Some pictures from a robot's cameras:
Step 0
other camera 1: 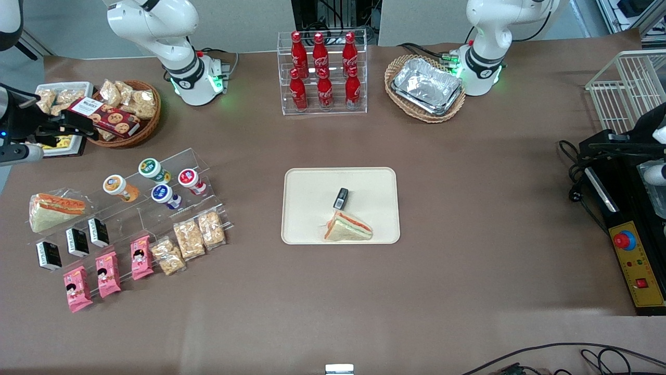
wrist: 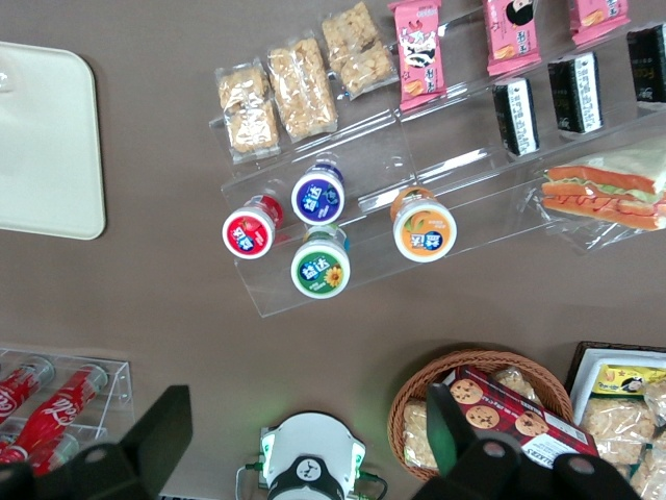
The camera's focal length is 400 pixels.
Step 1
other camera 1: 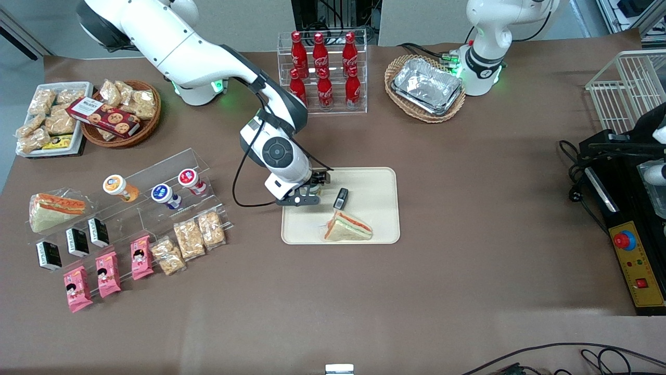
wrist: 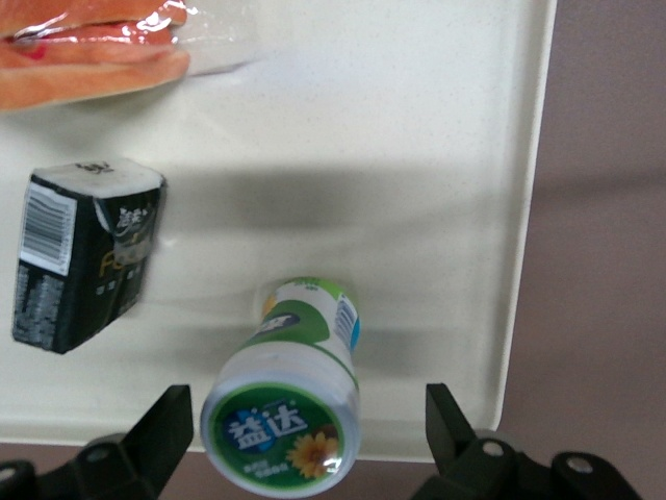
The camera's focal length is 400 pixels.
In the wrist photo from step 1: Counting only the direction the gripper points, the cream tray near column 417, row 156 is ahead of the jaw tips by 3.8 centimetres.
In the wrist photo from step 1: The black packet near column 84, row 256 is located 10.1 centimetres from the end effector's fingertips.
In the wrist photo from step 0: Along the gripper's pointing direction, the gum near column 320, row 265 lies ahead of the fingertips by 22.1 centimetres.
